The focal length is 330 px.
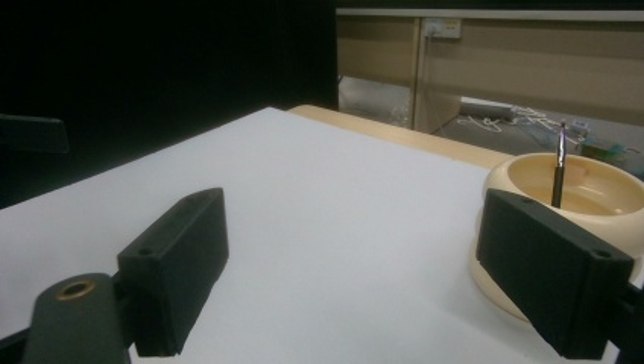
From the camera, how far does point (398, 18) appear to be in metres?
1.676

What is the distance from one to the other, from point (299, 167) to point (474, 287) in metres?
0.274

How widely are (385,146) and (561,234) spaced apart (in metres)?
0.452

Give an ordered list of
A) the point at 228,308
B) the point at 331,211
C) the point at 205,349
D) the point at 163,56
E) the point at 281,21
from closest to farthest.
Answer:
the point at 205,349 → the point at 228,308 → the point at 331,211 → the point at 163,56 → the point at 281,21

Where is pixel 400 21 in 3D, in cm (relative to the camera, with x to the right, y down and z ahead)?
(40.2, -81.7, 167.7)

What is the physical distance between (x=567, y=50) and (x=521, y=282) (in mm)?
1663

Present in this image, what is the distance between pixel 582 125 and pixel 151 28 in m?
2.263

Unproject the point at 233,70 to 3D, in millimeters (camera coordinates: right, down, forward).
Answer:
(-281, -355, 1050)

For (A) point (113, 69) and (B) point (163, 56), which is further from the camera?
(B) point (163, 56)

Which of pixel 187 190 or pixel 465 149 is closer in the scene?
pixel 187 190

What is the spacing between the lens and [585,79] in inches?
52.25

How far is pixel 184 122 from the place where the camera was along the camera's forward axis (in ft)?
3.096

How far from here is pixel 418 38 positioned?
5.366ft

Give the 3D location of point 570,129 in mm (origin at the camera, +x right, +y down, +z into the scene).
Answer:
(1459, -306, 1921)

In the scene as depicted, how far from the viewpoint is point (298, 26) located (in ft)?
4.143

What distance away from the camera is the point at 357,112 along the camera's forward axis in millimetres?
2396

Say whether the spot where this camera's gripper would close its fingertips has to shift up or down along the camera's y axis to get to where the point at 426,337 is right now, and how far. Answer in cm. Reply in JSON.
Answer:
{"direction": "down", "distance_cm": 10.9}

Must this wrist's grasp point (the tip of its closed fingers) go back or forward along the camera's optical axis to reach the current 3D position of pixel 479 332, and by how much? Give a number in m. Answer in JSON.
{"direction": "forward", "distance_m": 0.130}

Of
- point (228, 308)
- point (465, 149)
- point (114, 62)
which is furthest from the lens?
point (114, 62)

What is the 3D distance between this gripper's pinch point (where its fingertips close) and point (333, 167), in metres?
0.352

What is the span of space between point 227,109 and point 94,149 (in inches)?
15.95

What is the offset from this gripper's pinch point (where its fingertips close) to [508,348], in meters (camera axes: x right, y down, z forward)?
(0.123, 0.111, 0.119)

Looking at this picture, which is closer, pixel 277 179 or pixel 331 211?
pixel 331 211

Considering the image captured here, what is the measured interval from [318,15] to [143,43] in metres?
0.704

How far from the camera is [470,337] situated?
0.240 metres

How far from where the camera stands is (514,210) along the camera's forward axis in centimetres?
7.3

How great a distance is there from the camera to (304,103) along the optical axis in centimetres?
142.6
